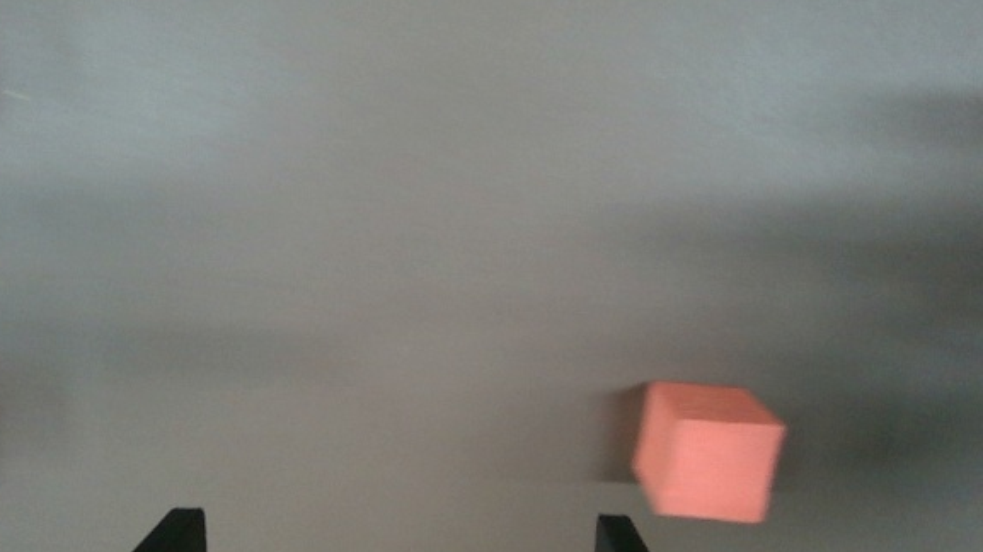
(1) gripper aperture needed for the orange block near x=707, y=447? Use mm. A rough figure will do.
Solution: 82 millimetres
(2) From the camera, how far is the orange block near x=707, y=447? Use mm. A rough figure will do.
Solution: 370 millimetres
